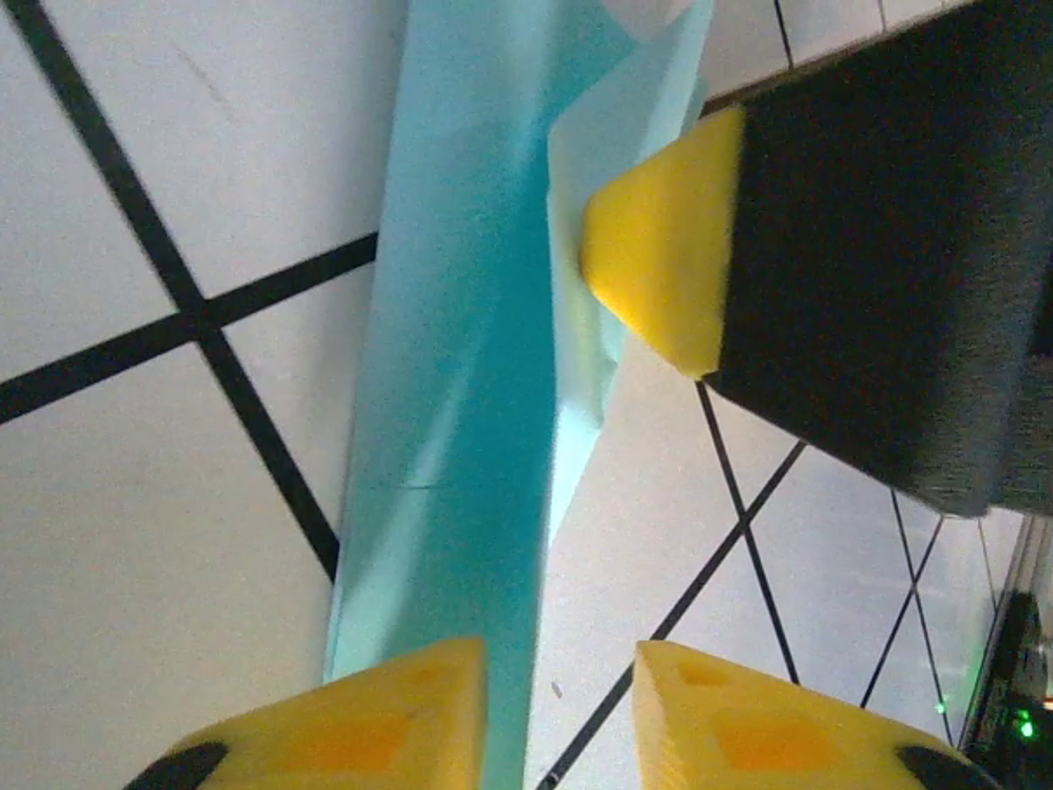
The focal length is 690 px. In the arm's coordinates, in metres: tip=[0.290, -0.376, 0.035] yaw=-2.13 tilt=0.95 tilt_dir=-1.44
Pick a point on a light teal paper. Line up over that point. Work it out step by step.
Light teal paper: pixel (456, 416)
Where the gripper would land: (440, 641)
Gap right in the image ≈ 0.002 m
Gap up in the image ≈ 0.037 m
Image right, in the arm's axes = (cos(yaw), sin(yaw)) = (cos(-2.13), sin(-2.13)) = (-0.531, -0.848)
Image up, in the arm's axes = (-sin(yaw), cos(yaw)) = (0.848, -0.531)
Move = gap right · image right + gap up · image up = 0.002 · (-0.531, -0.848) + 0.037 · (0.848, -0.531) = (0.030, -0.021) m
New position = tip + move = (0.290, -0.376) + (0.030, -0.021) = (0.320, -0.397) m
Distance to move = √(0.030² + (-0.021)²) = 0.037 m
Lined up to begin with (within 0.02 m)? 0.037 ≥ 0.02, so no
